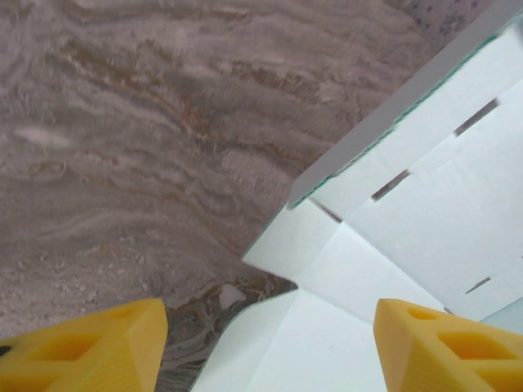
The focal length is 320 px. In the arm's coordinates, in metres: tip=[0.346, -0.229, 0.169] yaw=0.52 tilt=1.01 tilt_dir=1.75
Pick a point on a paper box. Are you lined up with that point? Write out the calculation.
Paper box: at (392, 245)
Going straight down, the gripper lands at: (162, 341)
Gap right in the picture ≈ 0.092 m
Gap up in the picture ≈ 0.045 m
Picture right, in the arm's axes = (cos(yaw), sin(yaw)) = (cos(0.52), sin(0.52)) = (0.868, 0.497)
Picture up, in the arm's axes = (-sin(yaw), cos(yaw)) = (-0.497, 0.868)
Move = gap right * picture right + gap up * picture up = 0.092 * (0.868, 0.497) + 0.045 * (-0.497, 0.868) = (0.057, 0.085) m
Goal = tip + move = (0.346, -0.229) + (0.057, 0.085) = (0.403, -0.144) m
Length of the move = sqrt(0.057^2 + 0.085^2) = 0.102 m
Lined up (within 0.02 m)? 0.102 >= 0.02, so no
